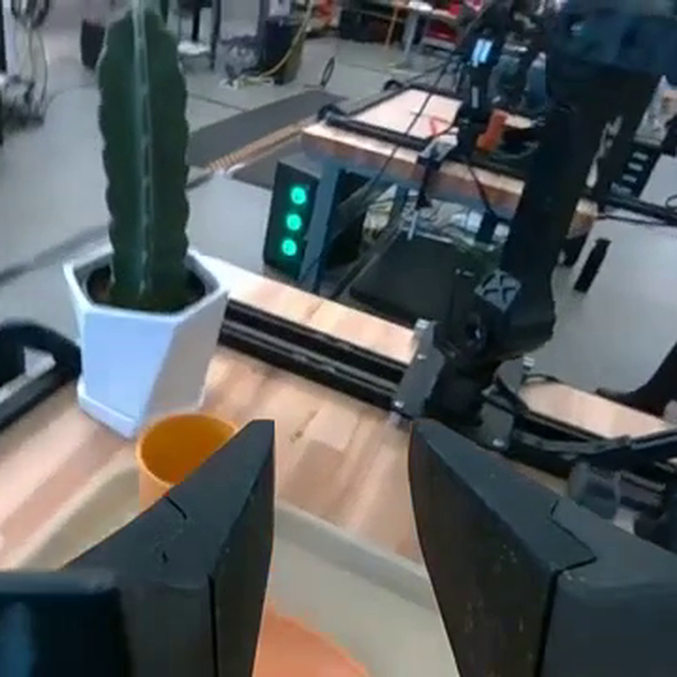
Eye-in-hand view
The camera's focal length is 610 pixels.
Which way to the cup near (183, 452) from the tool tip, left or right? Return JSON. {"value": "left"}
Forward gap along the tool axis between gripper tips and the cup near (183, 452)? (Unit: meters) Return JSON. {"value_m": 0.31}
